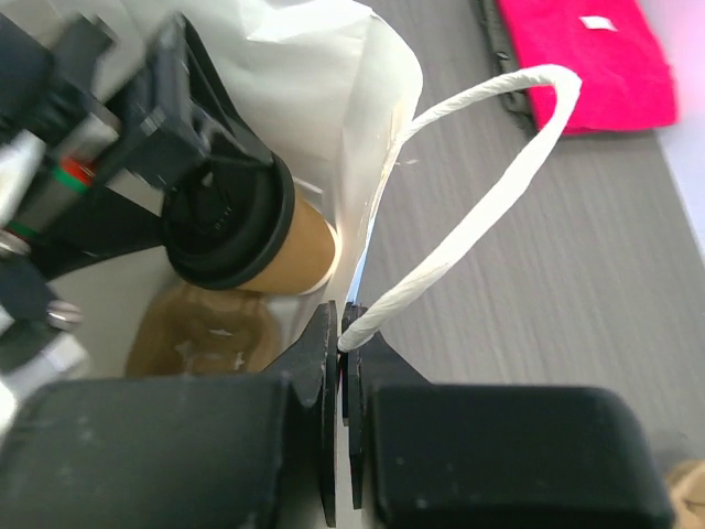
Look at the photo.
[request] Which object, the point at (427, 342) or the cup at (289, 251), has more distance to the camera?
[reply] the point at (427, 342)
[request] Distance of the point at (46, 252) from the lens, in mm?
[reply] around 177 millimetres
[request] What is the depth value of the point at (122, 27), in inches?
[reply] around 7 inches
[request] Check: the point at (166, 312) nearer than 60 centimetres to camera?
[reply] yes
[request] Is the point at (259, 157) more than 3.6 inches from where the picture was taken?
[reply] yes
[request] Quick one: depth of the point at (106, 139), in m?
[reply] around 0.12 metres
